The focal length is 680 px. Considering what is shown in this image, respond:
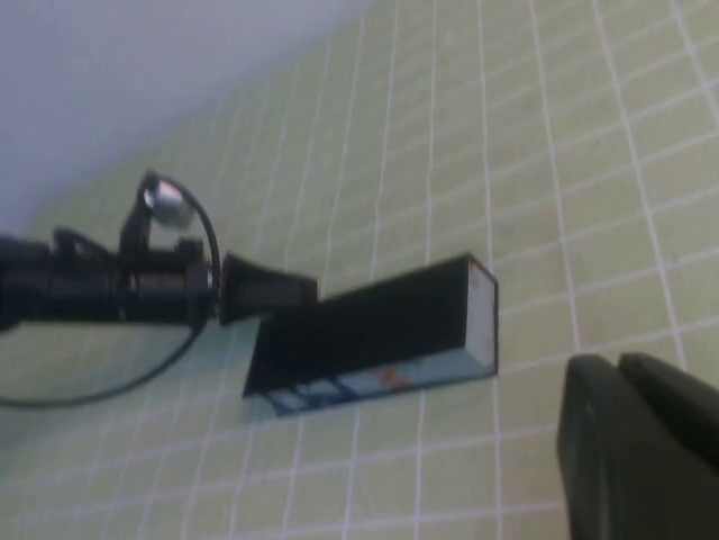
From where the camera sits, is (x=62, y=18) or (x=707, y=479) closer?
(x=707, y=479)

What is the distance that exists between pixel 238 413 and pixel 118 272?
0.137 metres

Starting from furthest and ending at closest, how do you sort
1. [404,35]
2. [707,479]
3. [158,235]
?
[158,235] > [404,35] > [707,479]

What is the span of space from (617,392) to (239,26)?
0.834 meters

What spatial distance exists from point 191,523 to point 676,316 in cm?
34.4

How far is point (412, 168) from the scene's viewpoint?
532 millimetres

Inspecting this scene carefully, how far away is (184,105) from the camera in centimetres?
94.6

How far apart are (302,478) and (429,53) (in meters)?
0.386

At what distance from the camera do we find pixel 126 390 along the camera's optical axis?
625mm

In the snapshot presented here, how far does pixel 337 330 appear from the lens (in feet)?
1.422

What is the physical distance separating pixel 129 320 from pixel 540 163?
0.957 feet

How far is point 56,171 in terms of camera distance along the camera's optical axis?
1.077 meters

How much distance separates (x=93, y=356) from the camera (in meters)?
0.720

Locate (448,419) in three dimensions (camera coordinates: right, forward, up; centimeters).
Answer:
(5.2, 38.9, -7.7)

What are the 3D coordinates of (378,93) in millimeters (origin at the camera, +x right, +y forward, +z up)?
(19, 631, 176)

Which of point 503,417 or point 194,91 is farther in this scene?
point 194,91

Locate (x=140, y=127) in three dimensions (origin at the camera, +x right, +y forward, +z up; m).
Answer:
(-0.311, 0.988, 0.226)

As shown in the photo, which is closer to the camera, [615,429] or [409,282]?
[615,429]

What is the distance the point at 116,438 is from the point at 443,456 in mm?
348

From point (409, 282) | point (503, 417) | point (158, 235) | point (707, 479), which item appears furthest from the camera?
point (158, 235)

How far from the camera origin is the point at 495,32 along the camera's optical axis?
1.842ft

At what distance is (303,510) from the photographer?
41.8 centimetres

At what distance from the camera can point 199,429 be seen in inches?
20.99
